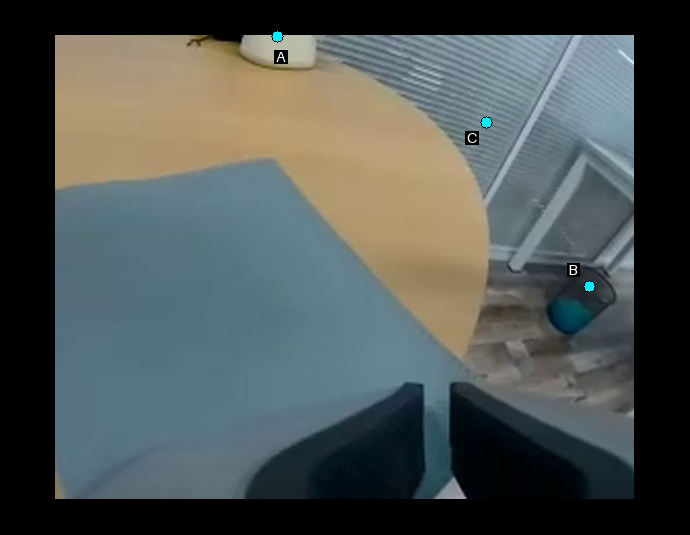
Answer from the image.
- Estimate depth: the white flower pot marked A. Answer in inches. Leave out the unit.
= 16.6
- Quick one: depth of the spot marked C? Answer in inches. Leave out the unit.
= 37.4
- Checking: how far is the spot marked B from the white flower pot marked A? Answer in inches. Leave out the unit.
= 56.7
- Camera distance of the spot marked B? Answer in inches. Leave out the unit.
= 42.8
